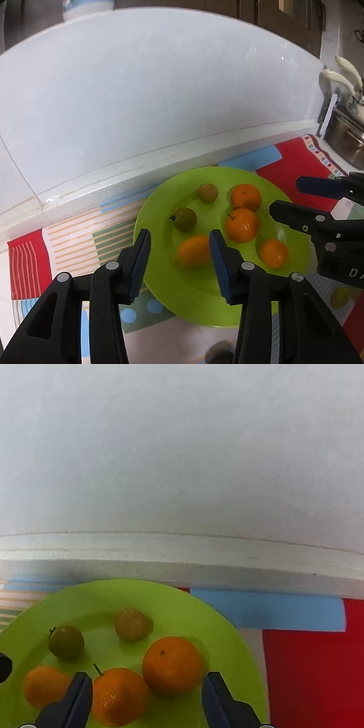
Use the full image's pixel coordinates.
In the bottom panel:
Operator: camera to the brownish fruit at (131,624) distance pls
Use metres. Answer in a sentence.
Robot: From the lens, the brownish fruit at (131,624) is about 0.200m away.
Operator: farther from camera: the orange at (44,686) than the lime green plate at (232,663)?
Robot: Nope
Operator: Give me the depth of the dark green fruit at (66,641). Use metres. Answer in a sentence.
Robot: The dark green fruit at (66,641) is at a depth of 0.181m.
